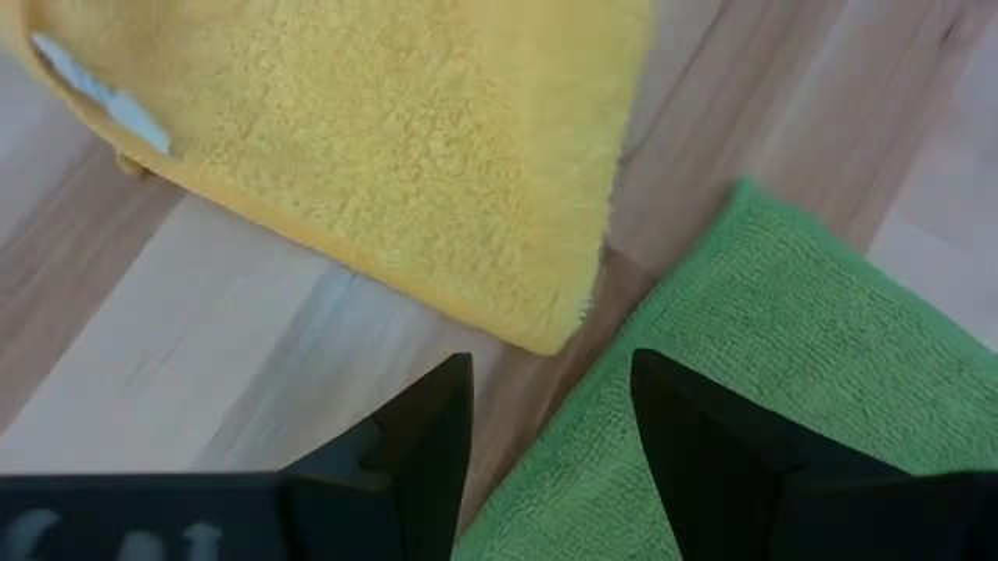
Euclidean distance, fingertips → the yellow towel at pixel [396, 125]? 7.8 cm
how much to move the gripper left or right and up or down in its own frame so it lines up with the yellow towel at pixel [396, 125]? left 3.9 cm, up 5.0 cm
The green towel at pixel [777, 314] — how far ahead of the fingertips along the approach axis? 3.6 cm
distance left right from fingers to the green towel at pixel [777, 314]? right 6.8 cm
